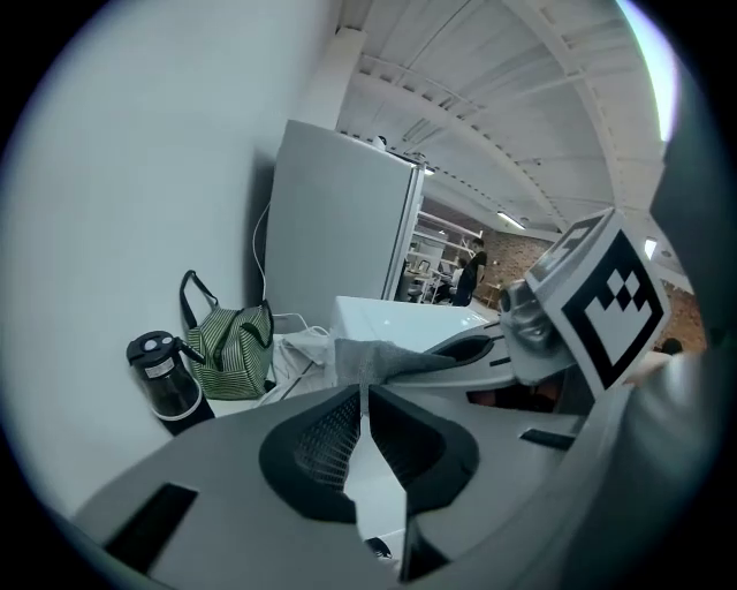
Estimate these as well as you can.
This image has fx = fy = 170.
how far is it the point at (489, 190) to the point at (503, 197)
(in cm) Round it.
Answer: Somewhere around 39 centimetres.
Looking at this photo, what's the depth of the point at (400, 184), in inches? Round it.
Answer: 24 inches.
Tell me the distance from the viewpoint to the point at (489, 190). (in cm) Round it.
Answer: Looks like 292 centimetres.
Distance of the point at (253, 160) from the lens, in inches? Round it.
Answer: 15 inches or so.
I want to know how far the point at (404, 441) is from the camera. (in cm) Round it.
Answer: It's about 6 centimetres away.
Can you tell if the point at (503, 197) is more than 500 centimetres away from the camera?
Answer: No.
